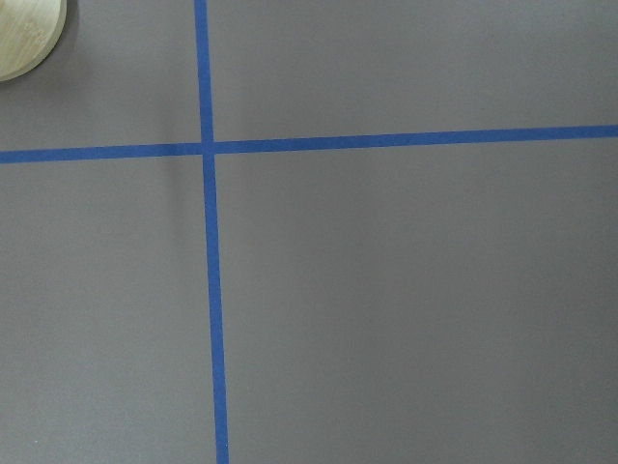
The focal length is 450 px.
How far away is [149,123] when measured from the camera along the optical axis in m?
0.363

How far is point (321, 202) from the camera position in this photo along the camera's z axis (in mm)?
364

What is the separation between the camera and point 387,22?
1.194ft

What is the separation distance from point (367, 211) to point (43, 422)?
314 mm

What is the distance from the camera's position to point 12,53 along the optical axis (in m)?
0.352

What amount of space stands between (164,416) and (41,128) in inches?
9.99

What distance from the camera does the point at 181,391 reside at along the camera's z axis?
0.364 m

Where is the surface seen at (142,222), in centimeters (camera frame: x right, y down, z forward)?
(-13.5, -1.0, 36.3)

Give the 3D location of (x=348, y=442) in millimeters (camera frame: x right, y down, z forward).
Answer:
(31, 169, 365)

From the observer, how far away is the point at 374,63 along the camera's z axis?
0.364 m

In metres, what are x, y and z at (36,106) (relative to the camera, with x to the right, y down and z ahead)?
(-0.221, -0.104, 0.362)

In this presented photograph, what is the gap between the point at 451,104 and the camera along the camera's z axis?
1.196 ft

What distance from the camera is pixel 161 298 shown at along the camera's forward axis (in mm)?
364

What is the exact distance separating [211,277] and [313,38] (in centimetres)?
21.1

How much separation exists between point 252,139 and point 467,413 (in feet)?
0.928

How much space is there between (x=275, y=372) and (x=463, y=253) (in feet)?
0.591

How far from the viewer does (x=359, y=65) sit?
1.194 feet

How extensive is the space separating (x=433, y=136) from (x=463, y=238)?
0.086m
